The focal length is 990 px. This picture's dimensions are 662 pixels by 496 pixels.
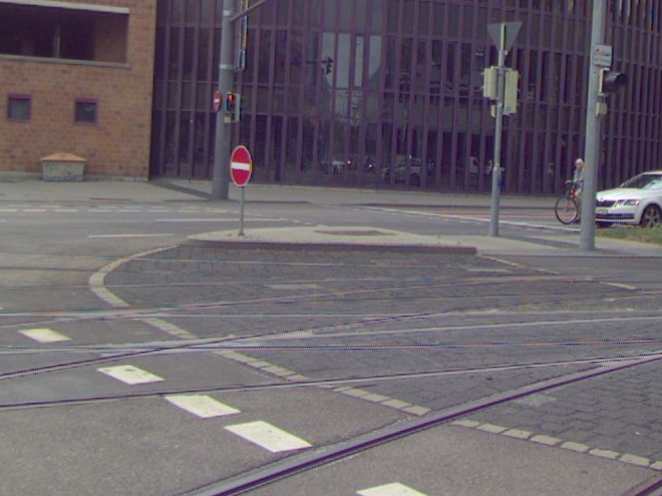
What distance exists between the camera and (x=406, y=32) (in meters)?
38.0

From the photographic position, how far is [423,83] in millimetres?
38169

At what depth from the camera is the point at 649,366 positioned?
299 inches

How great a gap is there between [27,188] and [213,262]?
19.7m

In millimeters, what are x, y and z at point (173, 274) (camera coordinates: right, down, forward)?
(-1891, 287, 12003)

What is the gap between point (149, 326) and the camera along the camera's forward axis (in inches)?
334

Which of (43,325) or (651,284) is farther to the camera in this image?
(651,284)

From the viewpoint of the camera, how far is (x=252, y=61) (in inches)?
1493

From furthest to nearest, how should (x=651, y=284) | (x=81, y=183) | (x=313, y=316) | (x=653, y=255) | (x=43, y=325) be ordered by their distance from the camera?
(x=81, y=183)
(x=653, y=255)
(x=651, y=284)
(x=313, y=316)
(x=43, y=325)

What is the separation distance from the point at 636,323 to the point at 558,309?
947 mm

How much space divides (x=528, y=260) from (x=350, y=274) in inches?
141

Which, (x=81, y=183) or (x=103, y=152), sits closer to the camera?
(x=81, y=183)

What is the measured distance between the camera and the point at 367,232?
1644 centimetres

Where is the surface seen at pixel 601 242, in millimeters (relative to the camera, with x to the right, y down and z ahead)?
(4842, -89, 17566)

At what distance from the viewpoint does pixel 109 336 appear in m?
8.10

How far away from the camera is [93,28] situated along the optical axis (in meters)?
39.8

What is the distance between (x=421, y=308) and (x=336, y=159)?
1119 inches

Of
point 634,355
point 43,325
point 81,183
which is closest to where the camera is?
point 634,355

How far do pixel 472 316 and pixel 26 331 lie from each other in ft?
13.3

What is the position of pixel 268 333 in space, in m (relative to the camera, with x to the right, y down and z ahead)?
(-0.53, 0.69, 8.46)

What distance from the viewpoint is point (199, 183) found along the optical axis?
36.4 m

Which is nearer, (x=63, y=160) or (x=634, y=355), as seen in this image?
(x=634, y=355)

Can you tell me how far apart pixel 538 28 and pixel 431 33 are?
4889 mm
